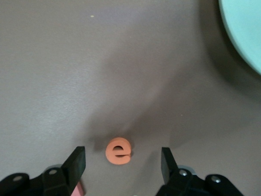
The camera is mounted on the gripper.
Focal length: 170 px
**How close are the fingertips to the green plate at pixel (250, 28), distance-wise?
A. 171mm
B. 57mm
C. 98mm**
A.

